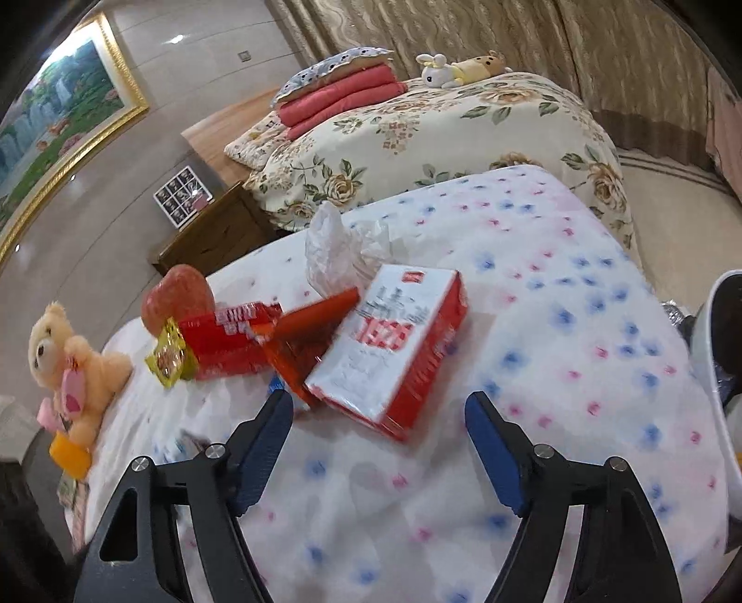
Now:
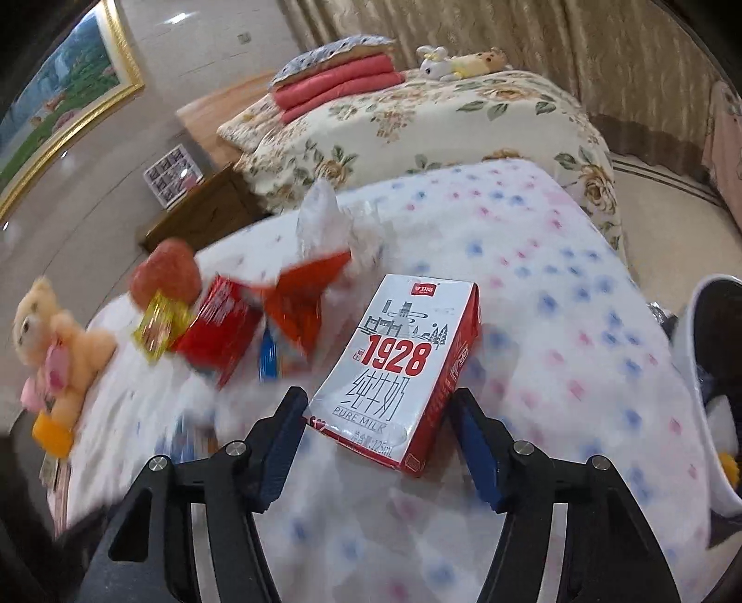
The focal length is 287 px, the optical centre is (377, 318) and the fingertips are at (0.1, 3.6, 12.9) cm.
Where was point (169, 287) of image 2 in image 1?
[182, 310]
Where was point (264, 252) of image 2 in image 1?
[275, 274]
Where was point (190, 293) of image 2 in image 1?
[204, 316]
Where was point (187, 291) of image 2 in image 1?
[200, 314]
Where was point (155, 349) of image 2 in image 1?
[171, 374]
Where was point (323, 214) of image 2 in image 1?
[328, 239]
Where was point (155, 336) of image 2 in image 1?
[170, 360]
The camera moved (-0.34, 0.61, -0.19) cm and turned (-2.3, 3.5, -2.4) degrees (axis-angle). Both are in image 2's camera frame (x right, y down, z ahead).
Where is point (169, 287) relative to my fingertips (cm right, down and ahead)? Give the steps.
In image 1: (182, 310)
Lens distortion: too large to triangulate
Depth by eye ≈ 23.2 cm
Right of the camera ≈ -21.0 cm
Down from the camera ≈ -3.1 cm
Offset = (right, down, depth) − fingertips = (-21.0, -3.1, 23.2) − (0.1, 3.6, 12.9) = (-21.1, -6.7, 10.3) cm
Would the fingertips close on that exact spot? no
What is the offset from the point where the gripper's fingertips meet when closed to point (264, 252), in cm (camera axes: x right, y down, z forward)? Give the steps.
In image 1: (275, 274)
Lens distortion: small
With the camera's turn undone = (275, 274) rotated by (2.3, -3.5, 2.4) degrees = (256, 256)
Parallax in x = 256 − 264 = -8 px, too small to triangulate
Depth by eye ≈ 28.3 cm
Right of the camera ≈ -12.1 cm
Down from the camera ≈ -7.0 cm
Offset = (right, down, depth) − fingertips = (-12.1, -7.0, 28.3) − (0.1, 3.6, 12.9) = (-12.2, -10.6, 15.4) cm
Would the fingertips close on that exact spot? no
